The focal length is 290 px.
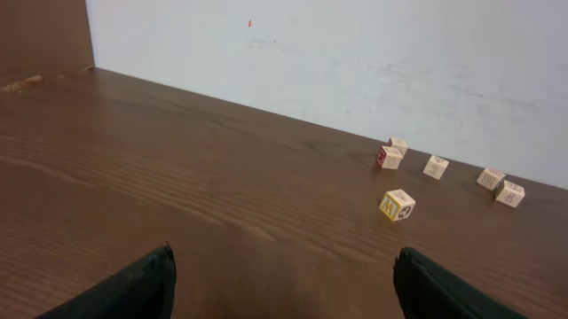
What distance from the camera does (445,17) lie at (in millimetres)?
484

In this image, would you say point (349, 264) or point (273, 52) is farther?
point (273, 52)

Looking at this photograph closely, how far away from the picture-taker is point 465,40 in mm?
493

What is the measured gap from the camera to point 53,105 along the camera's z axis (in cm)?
48.5

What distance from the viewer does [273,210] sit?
0.369 meters

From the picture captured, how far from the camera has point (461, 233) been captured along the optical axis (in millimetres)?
402

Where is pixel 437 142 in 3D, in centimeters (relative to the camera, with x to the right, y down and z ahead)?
(31.2, -3.7, 58.9)

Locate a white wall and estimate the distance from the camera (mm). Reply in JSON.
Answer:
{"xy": [356, 53], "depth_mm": 540}

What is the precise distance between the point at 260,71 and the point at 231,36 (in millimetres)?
87

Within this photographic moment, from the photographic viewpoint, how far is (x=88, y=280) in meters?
0.248

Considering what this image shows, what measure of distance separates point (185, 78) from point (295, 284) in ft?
1.696

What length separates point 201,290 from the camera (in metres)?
0.261

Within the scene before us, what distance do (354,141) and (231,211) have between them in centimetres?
32.8

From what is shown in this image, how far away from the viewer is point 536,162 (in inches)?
22.46

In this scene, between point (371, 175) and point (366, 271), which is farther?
point (371, 175)

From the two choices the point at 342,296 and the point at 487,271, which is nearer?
the point at 342,296

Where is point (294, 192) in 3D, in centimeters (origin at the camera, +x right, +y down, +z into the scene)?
(1.1, 4.6, 40.8)

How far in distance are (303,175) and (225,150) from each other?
131 mm
